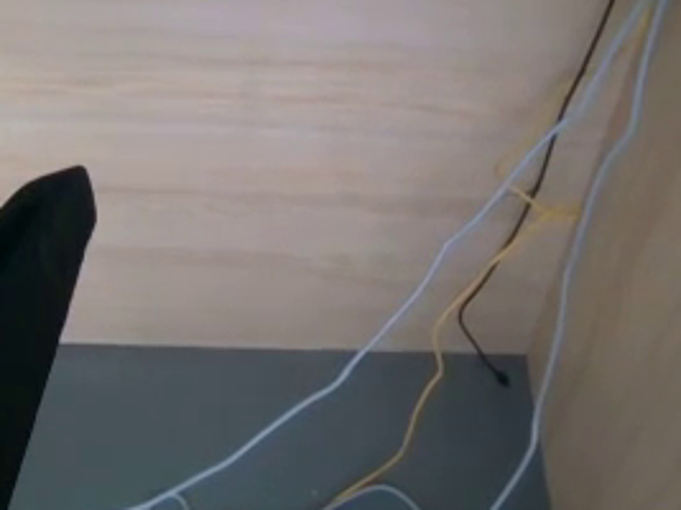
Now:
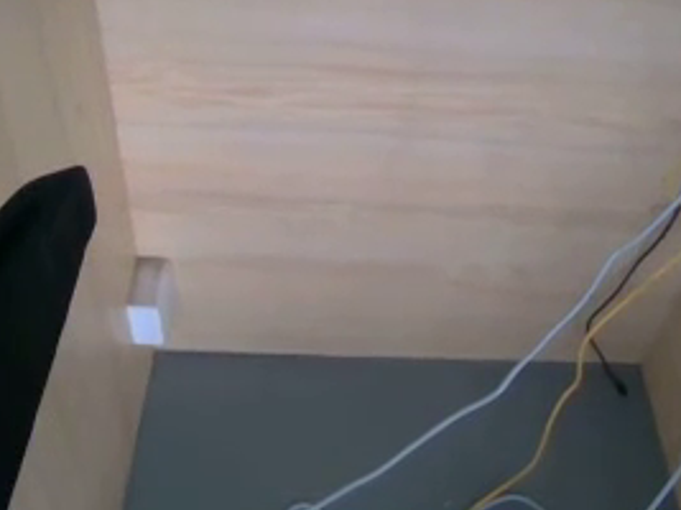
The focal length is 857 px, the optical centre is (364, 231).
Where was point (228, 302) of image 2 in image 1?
[102, 291]
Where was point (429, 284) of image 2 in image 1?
[299, 274]
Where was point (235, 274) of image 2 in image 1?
[104, 263]
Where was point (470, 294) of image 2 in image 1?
[341, 284]
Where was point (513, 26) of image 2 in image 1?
[333, 12]
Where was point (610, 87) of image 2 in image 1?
[442, 73]
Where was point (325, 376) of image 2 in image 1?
[204, 366]
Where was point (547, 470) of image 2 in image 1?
[417, 461]
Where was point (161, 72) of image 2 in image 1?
out of view
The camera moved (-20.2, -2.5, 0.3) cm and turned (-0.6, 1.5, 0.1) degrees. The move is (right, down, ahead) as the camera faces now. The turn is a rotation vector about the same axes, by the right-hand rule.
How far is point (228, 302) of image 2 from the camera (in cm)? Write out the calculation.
Same point in image 1: (102, 291)
Lens distortion: small
Without the rotation = (102, 291) rotated by (0.6, -1.5, -0.1) degrees = (78, 283)
Parallax in x = 78 - 228 = -150 px
Pixels from centre = 78 - 364 = -286 px
Depth = (focal length * move right - pixels from centre * move ahead) / parallax = (857 * (-20.2) - (-286) * 0.3) / (-150) = (-17311.4 - (-85.8)) / (-150) = -17225.6 / (-150) = 114.8 cm
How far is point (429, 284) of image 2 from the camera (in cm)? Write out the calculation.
Same point in image 1: (299, 274)
Lens distortion: small
Without the rotation = (299, 274) rotated by (0.6, -1.5, -0.1) degrees = (276, 265)
Parallax in x = 276 - 429 = -153 px
Pixels from centre = 276 - 364 = -88 px
Depth = (focal length * move right - pixels from centre * move ahead) / parallax = (857 * (-20.2) - (-88) * 0.3) / (-153) = (-17311.4 - (-26.4)) / (-153) = -17285 / (-153) = 113.0 cm
